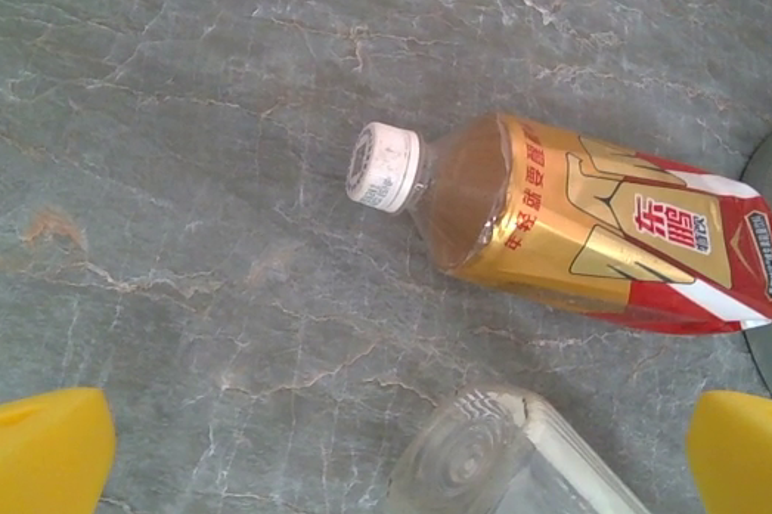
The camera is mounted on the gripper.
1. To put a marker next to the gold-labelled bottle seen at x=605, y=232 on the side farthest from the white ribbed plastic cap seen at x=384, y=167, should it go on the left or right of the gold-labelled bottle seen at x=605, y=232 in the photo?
Right.
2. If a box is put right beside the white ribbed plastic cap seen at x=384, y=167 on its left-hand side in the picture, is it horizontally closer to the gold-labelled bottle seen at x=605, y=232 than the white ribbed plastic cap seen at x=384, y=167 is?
No.
